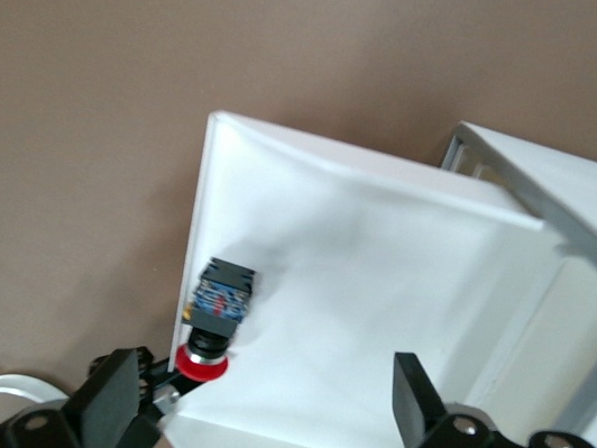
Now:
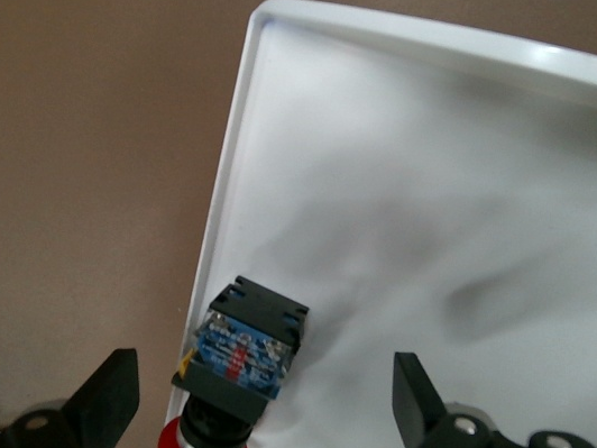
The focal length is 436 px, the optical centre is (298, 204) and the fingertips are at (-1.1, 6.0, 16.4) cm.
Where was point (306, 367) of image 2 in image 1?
[259, 304]
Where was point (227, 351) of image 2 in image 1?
[212, 300]
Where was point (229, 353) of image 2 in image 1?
[213, 300]
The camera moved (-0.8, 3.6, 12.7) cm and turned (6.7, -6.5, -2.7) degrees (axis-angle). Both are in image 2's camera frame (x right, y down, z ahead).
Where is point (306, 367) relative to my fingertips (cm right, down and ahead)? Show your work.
Same point in image 1: (259, 304)
Lens distortion: small
Corrected for the turn = (259, 304) rotated by (-6.7, 6.5, 2.7) degrees = (302, 358)
Disparity in y = 358 − 367 = -9 px, too small to triangulate
Estimated depth ≈ 21.3 cm
Right of the camera = (x − centre x) × depth ÷ focal length = (306 − 298) × 21.3 ÷ 436 = 0.4 cm
Down from the camera = (y − centre y) × depth ÷ focal length = (367 − 204) × 21.3 ÷ 436 = 8.0 cm
From the fingertips = (right, down, depth) − fingertips = (0.4, 8.0, 21.3) − (-1.1, 6.0, 16.4) = (1.5, 2.0, 4.9) cm
Between the fingers? no
